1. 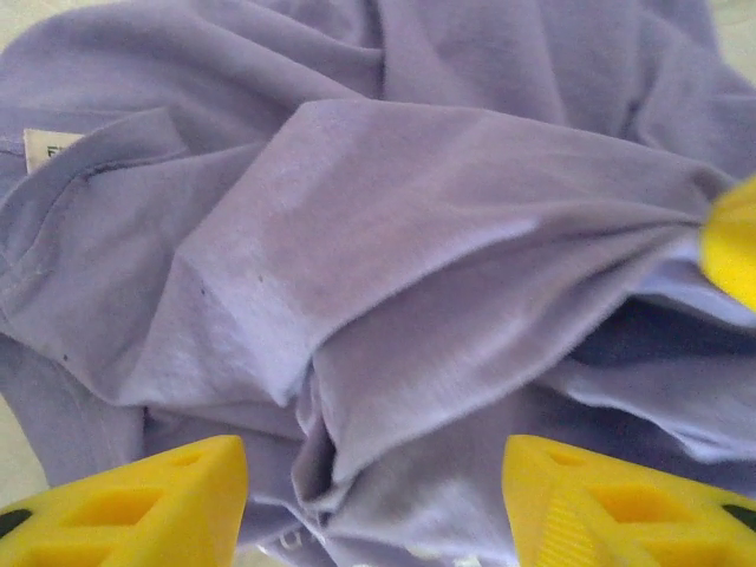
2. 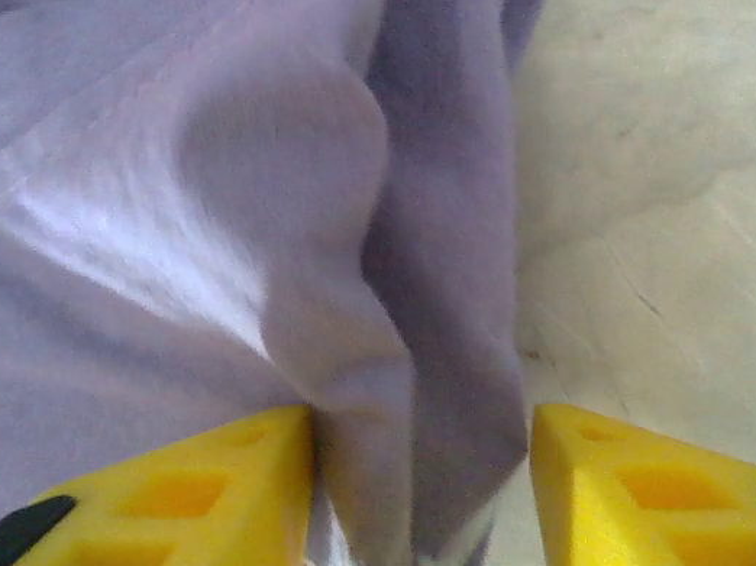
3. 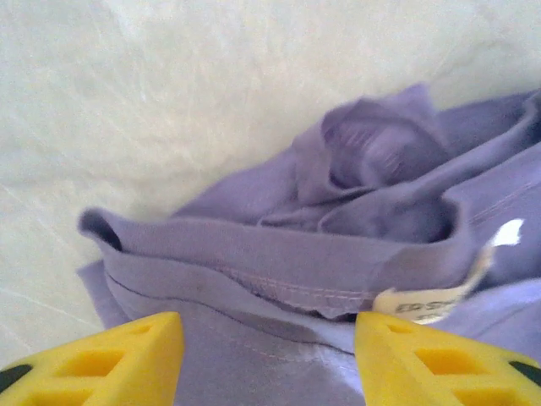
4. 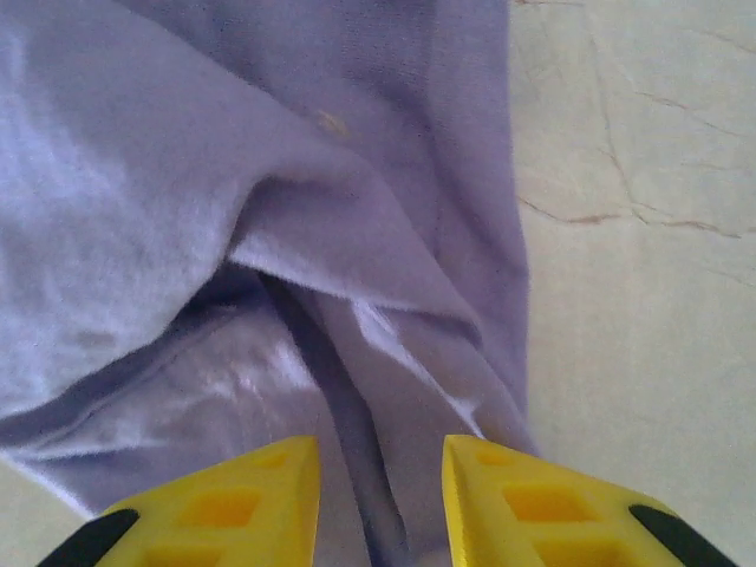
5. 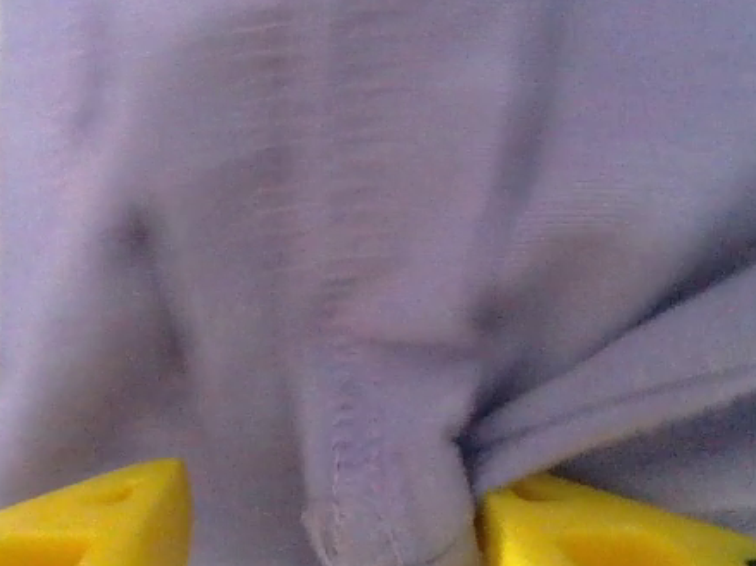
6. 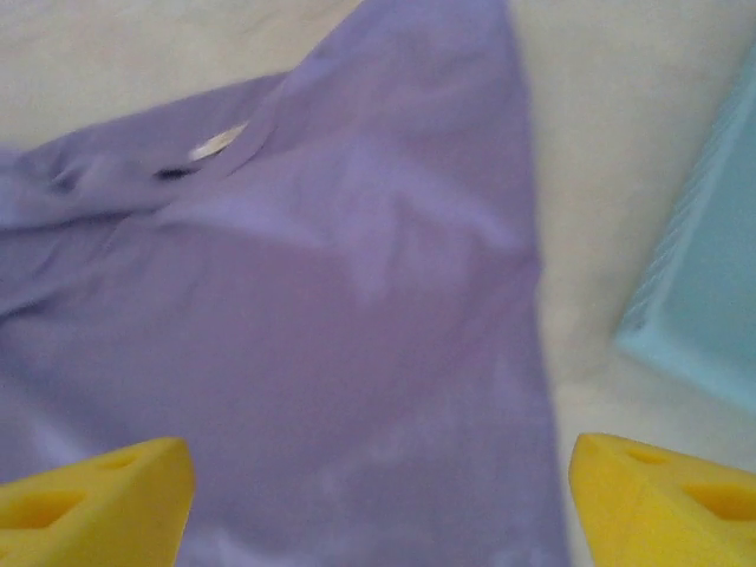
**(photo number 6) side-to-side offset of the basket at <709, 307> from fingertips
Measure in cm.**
right by 20.1

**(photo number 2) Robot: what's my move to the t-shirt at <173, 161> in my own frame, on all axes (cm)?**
left by 3.9; up by 4.2; forward by 1.5

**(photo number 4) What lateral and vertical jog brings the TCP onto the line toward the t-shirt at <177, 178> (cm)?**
left by 3.2; up by 5.5

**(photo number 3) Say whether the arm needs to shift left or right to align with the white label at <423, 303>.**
right

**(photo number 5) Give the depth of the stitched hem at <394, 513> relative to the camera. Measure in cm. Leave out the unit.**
7.4

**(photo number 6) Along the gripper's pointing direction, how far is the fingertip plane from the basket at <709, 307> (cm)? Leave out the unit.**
17.7

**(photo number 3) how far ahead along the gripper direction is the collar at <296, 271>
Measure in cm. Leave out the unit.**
0.9

